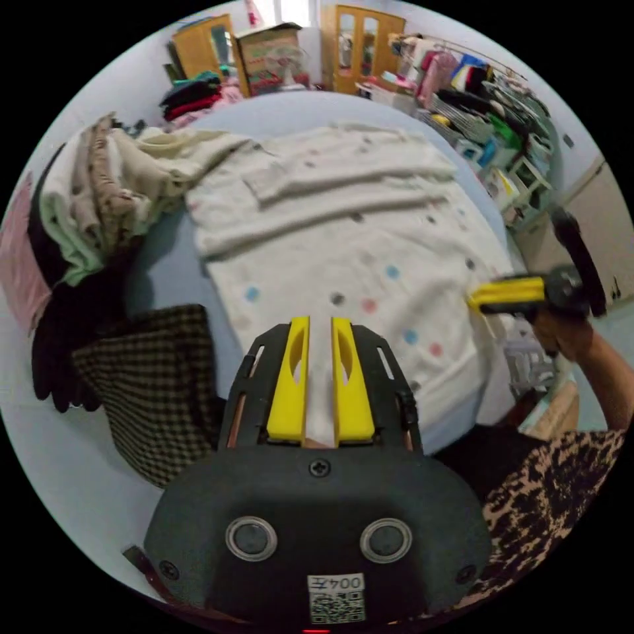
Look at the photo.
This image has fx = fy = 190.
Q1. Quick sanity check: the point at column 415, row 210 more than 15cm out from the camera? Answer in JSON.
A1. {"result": true}

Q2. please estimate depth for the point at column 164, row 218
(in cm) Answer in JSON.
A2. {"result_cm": 31.0}

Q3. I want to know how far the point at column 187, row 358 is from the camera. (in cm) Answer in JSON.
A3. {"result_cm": 21.1}

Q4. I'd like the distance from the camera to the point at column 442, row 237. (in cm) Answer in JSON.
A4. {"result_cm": 28.4}

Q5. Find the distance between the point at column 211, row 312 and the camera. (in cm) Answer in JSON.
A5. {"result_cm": 27.1}

